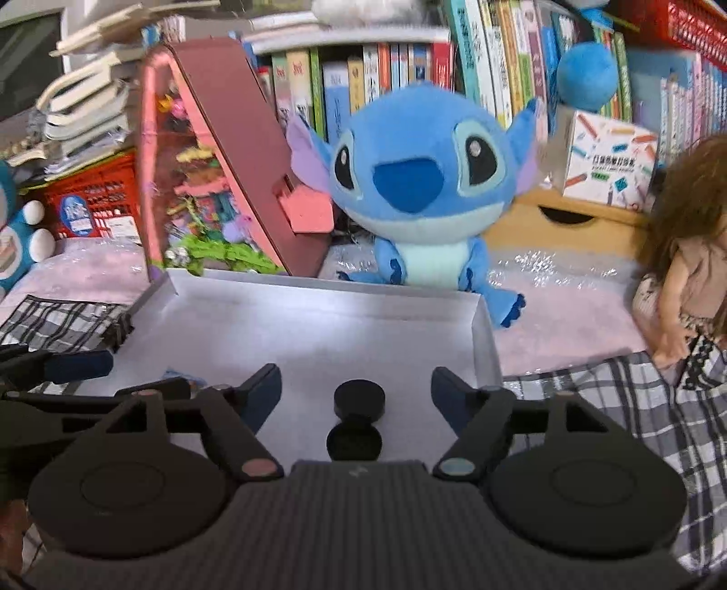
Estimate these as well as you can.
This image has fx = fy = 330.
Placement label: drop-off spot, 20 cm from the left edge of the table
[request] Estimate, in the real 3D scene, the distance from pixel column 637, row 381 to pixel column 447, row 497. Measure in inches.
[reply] 10.2 in
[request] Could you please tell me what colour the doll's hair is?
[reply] Brown
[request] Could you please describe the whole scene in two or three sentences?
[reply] A black gripper is held over a shallow grey tray with a small black object made of two rounded parts inside it. Behind the tray sits a blue plush character with big ears, in front of shelves full of books. A doll with brown hair is on the right, and a black and white checked cloth covers part of the table.
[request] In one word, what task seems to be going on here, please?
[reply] Grasping
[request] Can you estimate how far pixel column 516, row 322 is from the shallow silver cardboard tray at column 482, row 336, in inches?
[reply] 2.3 in
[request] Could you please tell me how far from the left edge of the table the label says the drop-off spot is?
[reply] The label says the drop-off spot is 20 cm from the left edge of the table.
